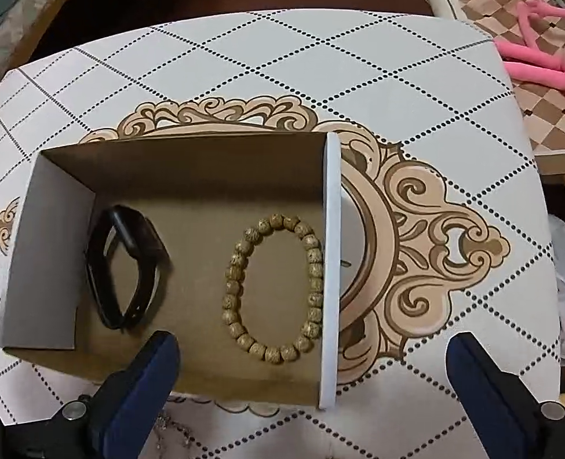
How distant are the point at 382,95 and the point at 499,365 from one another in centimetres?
20.3

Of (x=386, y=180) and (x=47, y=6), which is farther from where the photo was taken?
(x=47, y=6)

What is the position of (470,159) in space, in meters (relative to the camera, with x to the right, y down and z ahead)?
(0.130, -0.050, 0.221)

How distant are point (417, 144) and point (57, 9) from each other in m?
0.776

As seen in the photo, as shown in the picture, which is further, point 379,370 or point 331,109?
point 331,109

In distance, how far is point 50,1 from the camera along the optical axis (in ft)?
1.532

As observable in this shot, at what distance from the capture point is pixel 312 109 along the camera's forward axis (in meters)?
0.245

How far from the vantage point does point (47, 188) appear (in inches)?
7.39

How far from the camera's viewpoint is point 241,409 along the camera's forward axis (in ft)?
0.627

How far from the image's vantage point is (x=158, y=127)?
25.7cm

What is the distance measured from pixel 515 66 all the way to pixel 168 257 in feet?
2.029

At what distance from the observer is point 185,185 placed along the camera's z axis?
0.215 m

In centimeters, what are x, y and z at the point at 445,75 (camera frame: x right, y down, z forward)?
(12.7, -12.4, 24.4)

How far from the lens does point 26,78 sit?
12.19 inches

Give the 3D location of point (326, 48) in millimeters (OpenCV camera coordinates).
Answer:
(33, -147, 263)

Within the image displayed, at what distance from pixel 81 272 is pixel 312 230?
16.3 cm

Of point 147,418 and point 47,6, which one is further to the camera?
point 47,6

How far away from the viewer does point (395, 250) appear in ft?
0.686

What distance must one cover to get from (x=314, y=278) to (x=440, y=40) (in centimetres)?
23.0

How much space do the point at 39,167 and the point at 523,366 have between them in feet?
1.064

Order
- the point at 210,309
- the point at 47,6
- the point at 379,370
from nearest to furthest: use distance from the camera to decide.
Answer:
the point at 379,370 < the point at 210,309 < the point at 47,6

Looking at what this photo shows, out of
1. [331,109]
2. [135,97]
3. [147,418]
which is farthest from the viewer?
[135,97]

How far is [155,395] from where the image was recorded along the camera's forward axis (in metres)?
0.091
